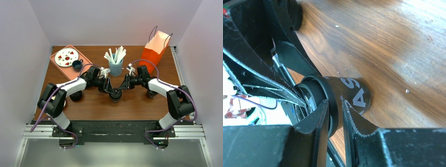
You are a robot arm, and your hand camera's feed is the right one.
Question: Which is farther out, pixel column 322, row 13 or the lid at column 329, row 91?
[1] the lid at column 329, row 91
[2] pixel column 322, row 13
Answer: [2]

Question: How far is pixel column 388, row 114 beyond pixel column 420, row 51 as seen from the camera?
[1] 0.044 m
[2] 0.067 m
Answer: [1]

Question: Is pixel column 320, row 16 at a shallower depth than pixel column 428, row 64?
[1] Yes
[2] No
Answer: [2]

